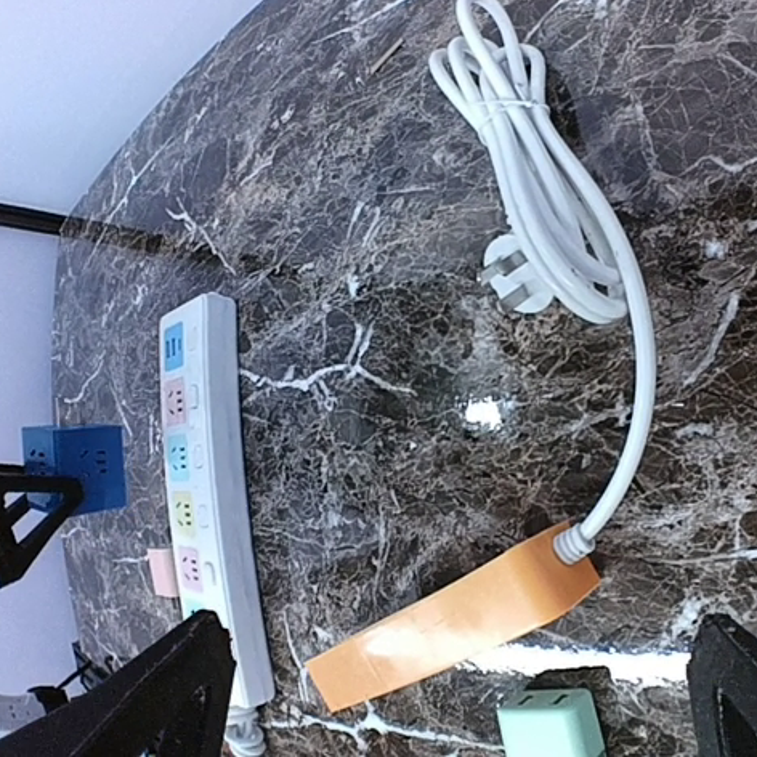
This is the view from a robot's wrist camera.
### If the picture were rotated 90 degrees to the left, would the plug at [510, 275] sit above or below the white power strip at [207, 496]?
above

### From the camera's viewpoint, on which side of the white power strip at [207, 496] is the plug at [510, 275] not located: left or right?
left

### Would the white power strip at [207, 496] need a longer hook than the plug at [510, 275] to pull it in to the camera?
yes

